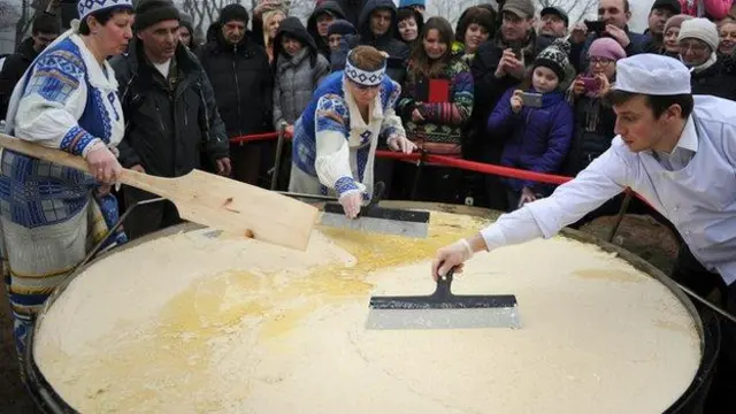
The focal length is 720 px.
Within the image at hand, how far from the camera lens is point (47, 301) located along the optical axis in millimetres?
2330

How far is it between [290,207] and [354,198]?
33 centimetres

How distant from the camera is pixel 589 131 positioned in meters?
3.97

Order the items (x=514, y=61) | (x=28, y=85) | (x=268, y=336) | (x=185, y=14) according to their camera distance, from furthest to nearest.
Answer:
(x=185, y=14), (x=514, y=61), (x=28, y=85), (x=268, y=336)

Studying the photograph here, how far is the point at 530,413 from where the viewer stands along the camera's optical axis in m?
1.80

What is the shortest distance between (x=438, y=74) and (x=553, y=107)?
2.31ft

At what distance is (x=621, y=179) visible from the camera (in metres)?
2.48

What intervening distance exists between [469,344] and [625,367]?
0.44 m

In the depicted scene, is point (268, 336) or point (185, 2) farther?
point (185, 2)

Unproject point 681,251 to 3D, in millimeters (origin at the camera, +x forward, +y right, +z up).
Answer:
(2904, 1270, -179)

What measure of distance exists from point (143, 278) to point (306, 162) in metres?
1.12

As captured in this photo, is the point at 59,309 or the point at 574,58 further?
the point at 574,58

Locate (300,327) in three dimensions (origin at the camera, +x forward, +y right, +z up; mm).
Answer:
(2238, -210, -375)

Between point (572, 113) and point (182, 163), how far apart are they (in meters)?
2.18

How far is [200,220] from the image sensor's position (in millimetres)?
2627

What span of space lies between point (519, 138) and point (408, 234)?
1.42m

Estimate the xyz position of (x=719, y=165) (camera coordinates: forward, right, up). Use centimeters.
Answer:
(227, 111, 13)

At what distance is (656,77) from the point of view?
2.16 m

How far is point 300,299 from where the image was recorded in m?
2.43

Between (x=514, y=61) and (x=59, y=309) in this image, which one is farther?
(x=514, y=61)

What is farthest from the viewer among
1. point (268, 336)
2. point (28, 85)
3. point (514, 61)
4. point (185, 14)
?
point (185, 14)

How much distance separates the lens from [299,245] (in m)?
2.54

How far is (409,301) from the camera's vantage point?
7.57 feet
